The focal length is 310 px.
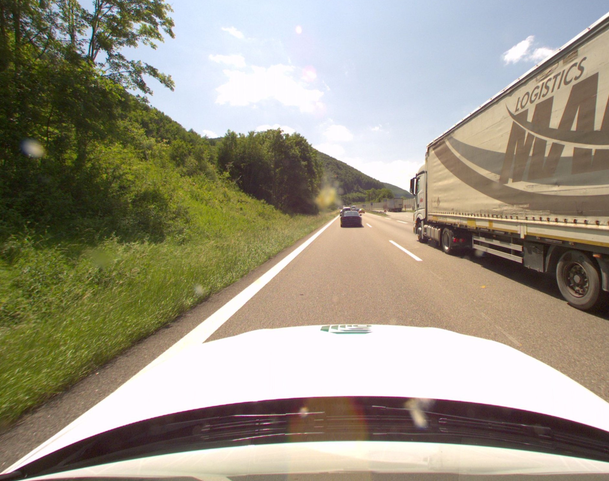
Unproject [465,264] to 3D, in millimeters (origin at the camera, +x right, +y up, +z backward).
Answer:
(4365, -656, -8147)

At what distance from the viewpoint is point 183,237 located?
1191 cm

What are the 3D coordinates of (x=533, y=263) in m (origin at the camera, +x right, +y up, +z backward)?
(4.18, -0.43, -5.34)

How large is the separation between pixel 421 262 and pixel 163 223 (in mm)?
9160

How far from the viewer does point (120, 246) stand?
8637 mm

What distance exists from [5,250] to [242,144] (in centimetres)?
4431

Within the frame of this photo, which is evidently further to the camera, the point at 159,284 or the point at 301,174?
the point at 301,174

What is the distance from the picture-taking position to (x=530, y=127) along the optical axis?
16.6 feet

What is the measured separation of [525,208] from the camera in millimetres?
5374

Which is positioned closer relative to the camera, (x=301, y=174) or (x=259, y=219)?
(x=259, y=219)

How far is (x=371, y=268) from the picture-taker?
794cm

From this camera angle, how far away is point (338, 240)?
51.6 feet

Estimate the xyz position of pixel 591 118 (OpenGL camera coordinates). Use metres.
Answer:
(3.95, 1.64, -3.74)

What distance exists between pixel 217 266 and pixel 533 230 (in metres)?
6.31

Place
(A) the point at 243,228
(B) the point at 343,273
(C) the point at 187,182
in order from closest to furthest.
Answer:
(B) the point at 343,273, (A) the point at 243,228, (C) the point at 187,182

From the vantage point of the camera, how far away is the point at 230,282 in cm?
703

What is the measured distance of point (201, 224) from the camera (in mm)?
14501

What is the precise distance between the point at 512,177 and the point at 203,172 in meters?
37.5

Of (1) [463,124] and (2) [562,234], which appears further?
(1) [463,124]

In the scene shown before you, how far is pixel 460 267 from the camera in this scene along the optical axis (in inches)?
302

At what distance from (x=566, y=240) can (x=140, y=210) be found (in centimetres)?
1236

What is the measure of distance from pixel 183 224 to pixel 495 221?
1099 cm

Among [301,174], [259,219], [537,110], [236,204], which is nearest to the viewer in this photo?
[537,110]
